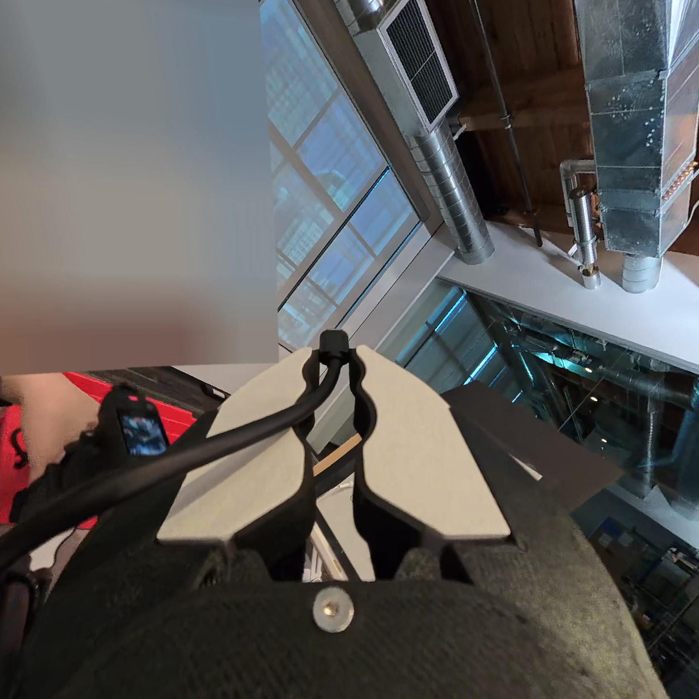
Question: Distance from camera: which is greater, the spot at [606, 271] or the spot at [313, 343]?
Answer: the spot at [313, 343]

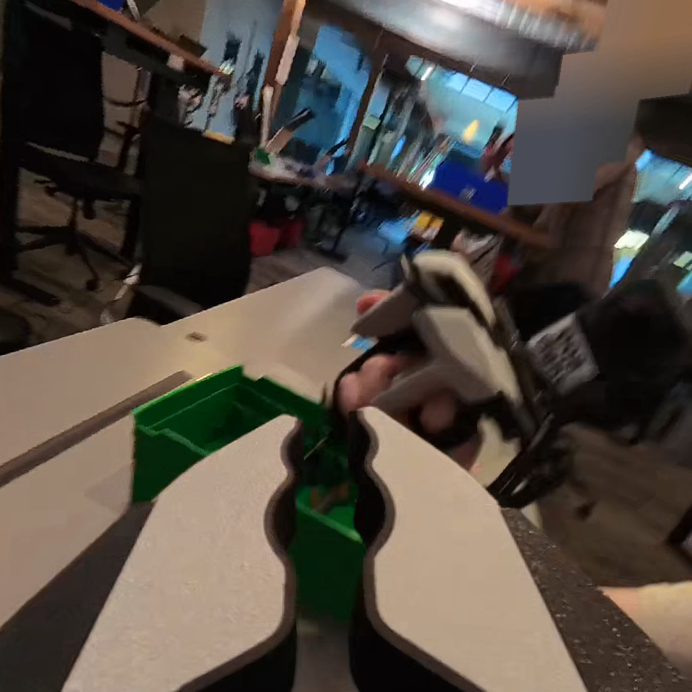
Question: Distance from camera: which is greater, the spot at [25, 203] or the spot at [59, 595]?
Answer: the spot at [25, 203]

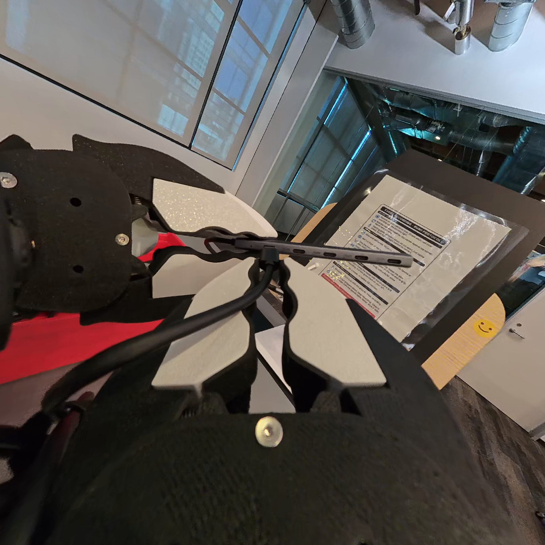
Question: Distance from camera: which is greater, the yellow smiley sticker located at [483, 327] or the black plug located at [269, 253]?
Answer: the yellow smiley sticker

